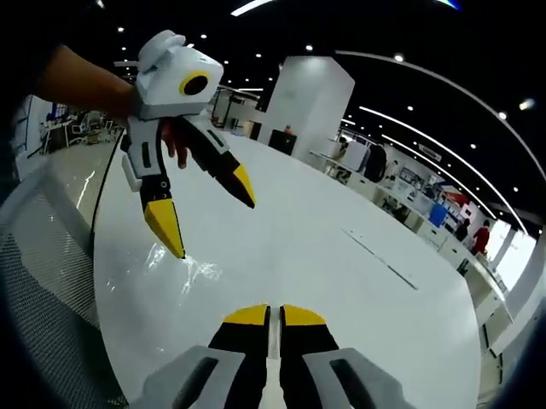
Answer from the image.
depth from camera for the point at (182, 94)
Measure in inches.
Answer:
Maybe 4.4 inches.
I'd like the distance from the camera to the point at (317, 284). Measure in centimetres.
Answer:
Somewhere near 29.5 centimetres.
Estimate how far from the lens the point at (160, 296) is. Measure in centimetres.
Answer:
18.2 centimetres, roughly.
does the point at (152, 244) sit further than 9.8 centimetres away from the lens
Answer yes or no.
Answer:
Yes.
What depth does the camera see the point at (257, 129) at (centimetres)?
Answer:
I'd estimate 313.7 centimetres.
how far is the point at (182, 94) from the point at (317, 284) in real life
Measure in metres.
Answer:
0.325 metres
